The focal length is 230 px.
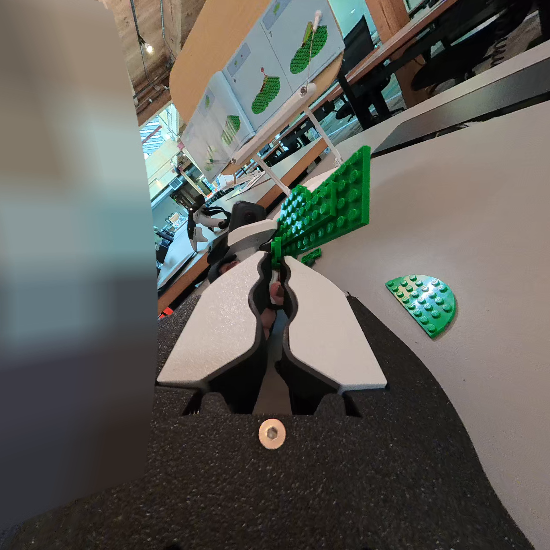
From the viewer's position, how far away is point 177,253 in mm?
1188

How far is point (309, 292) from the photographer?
9.6 cm

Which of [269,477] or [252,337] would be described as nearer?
[269,477]

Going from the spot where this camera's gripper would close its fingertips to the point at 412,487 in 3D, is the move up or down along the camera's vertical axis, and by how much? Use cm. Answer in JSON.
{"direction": "down", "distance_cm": 4.9}

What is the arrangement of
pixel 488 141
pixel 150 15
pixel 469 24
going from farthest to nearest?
pixel 150 15 → pixel 469 24 → pixel 488 141

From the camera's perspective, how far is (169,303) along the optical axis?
2.074 feet

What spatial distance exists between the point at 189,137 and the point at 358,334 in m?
0.624

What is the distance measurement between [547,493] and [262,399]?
0.171 metres

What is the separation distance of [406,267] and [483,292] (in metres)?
0.063

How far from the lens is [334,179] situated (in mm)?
112

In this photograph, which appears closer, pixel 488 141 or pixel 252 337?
pixel 252 337

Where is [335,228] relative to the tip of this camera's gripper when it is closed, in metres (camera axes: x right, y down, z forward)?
(0.028, -0.012, -0.035)

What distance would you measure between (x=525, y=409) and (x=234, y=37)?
588mm

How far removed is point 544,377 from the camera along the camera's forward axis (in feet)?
0.352

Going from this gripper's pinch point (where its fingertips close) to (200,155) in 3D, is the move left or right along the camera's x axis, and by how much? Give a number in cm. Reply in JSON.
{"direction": "left", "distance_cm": 17.9}

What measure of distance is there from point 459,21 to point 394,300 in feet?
5.778

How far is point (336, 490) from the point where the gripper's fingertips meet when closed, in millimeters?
113

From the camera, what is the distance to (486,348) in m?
0.129

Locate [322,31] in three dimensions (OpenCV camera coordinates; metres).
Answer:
(0.071, -0.362, 0.344)

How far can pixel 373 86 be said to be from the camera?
64.55 inches

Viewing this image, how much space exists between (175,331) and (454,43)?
2.779m

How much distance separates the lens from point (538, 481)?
3.54 inches

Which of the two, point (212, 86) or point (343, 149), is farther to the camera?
point (343, 149)

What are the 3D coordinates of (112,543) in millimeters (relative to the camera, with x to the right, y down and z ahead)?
(-26, 42, 36)

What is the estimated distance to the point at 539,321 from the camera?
0.122m

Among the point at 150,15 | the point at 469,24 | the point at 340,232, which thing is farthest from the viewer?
the point at 150,15

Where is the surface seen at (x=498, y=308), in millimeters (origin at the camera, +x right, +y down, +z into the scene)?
(134, 20, 138)
